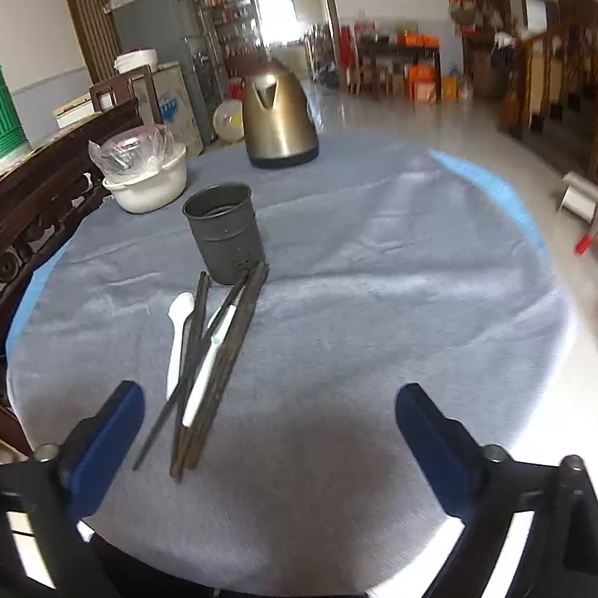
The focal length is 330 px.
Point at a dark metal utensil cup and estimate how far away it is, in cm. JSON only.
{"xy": [222, 217], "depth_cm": 33.8}
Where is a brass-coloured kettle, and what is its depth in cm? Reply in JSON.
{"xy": [281, 135], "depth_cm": 59.9}
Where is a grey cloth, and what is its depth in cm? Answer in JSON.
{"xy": [401, 277], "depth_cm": 35.7}
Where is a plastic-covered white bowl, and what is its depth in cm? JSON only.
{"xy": [148, 193], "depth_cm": 58.4}
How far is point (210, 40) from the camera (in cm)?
294.3
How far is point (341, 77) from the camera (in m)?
3.774
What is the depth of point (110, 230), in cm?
59.1
